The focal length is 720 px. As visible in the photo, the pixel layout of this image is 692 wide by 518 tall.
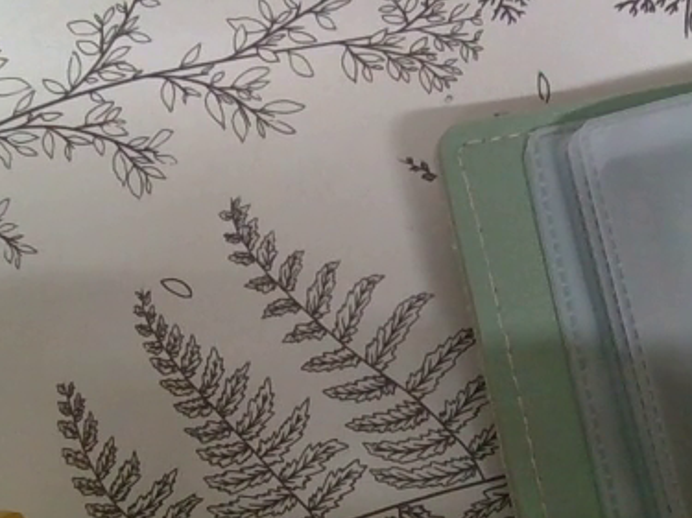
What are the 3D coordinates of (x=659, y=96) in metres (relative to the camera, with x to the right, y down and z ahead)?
(0.047, -0.024, 0.106)

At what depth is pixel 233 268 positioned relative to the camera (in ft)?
0.367

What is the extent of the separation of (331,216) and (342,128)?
0.014 metres

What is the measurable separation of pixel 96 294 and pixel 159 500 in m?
0.033

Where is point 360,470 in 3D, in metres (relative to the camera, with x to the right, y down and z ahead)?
(0.002, 0.031, 0.105)

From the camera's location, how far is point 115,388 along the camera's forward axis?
110 millimetres

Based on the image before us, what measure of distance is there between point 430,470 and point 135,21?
0.282 feet

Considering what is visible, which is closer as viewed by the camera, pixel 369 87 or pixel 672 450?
pixel 672 450

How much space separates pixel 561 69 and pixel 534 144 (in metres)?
0.020

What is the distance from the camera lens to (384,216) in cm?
11.2

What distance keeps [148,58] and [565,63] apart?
0.221 ft

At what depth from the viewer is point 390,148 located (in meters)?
0.114

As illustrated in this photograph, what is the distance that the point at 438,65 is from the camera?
0.116 m

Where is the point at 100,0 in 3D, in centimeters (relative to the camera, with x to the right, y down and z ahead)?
(-4.1, -4.3, 12.1)

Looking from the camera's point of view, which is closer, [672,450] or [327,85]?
[672,450]

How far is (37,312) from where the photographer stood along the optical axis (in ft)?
0.369

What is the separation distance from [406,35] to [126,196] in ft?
0.170

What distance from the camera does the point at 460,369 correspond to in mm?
107

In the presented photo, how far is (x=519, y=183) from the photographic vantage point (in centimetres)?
10.2

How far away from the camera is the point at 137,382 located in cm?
11.0
